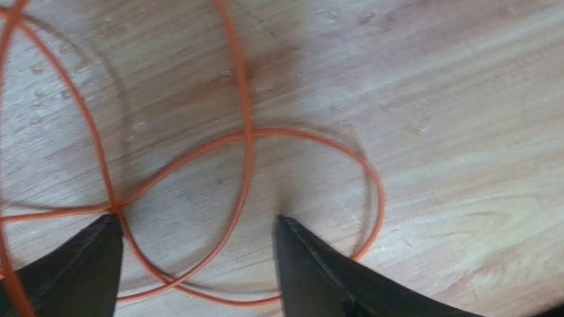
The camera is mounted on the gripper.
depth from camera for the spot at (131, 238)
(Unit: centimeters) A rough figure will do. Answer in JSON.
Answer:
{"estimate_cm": 15}
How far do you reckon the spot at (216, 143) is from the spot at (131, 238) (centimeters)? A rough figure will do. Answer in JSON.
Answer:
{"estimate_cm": 4}
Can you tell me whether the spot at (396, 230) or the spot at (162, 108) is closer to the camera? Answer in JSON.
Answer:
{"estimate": "spot at (162, 108)"}
